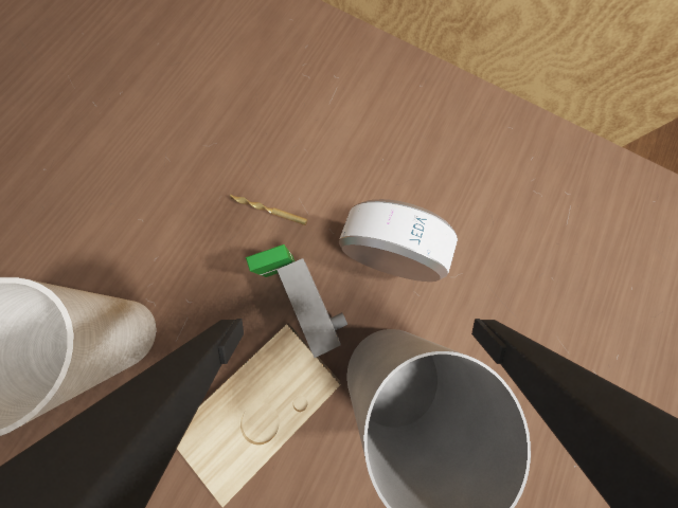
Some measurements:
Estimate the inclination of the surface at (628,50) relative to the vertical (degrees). 0
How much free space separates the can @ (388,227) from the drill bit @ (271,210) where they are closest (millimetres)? 44
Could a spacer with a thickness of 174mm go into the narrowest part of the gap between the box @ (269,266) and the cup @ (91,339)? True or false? false
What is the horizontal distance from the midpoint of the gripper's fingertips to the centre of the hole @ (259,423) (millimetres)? 107
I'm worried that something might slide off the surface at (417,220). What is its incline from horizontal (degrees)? 1
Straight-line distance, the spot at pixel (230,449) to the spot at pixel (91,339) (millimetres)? 127
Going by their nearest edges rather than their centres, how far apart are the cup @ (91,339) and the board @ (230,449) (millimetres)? 61
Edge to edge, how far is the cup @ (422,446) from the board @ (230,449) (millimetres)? 6
